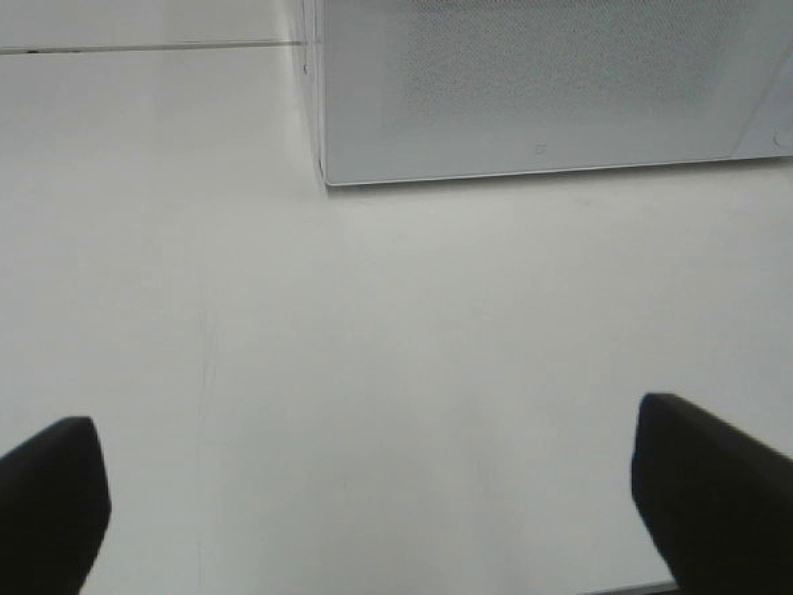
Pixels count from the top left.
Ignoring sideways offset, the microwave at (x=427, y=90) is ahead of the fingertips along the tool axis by 14.8 inches.
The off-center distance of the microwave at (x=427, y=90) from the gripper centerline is 1.7 inches to the right.
